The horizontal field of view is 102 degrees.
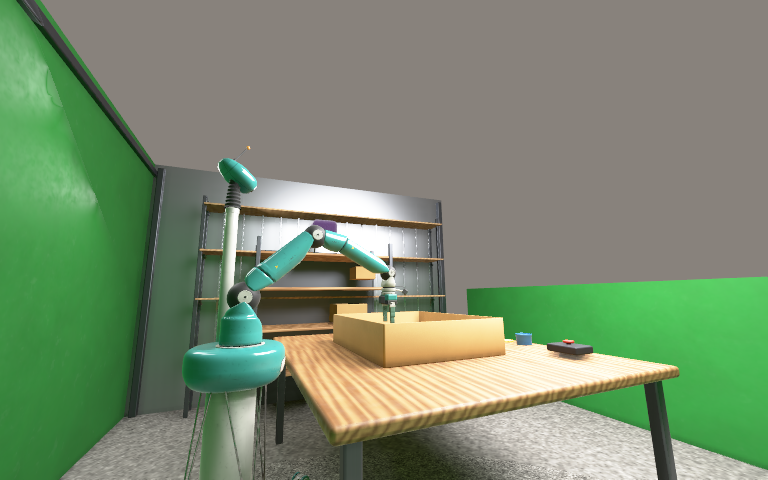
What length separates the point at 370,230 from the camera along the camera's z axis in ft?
13.014

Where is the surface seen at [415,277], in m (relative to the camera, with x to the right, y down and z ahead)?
(0.413, 0.491, 4.107)

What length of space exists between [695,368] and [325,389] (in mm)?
2577

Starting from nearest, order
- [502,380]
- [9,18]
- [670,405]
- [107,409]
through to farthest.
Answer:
[502,380]
[9,18]
[670,405]
[107,409]

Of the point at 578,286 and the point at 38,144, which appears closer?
the point at 38,144

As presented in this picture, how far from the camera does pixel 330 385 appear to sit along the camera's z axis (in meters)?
1.060

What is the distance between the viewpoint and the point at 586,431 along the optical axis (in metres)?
2.342

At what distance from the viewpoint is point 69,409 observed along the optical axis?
1.866m

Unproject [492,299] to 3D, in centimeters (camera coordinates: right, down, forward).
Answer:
(135.6, 74.3, 391.6)

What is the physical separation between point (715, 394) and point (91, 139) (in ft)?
13.955

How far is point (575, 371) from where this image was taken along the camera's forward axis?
1.208 meters

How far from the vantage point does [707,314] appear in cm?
208.0

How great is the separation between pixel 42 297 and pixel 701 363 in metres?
3.892

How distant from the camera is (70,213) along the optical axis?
175.1cm

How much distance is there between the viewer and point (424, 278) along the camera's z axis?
13.641ft

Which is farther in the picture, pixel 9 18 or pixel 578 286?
pixel 578 286

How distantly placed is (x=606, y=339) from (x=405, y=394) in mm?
2516

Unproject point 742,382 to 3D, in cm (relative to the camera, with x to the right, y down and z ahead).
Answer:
(219.2, 87.1, 191.6)

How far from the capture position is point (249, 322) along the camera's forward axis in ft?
3.815

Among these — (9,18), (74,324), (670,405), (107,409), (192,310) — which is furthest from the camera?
(192,310)

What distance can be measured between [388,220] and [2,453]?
3145 mm

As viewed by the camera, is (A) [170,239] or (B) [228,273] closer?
(B) [228,273]

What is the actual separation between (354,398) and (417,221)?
3.460 meters
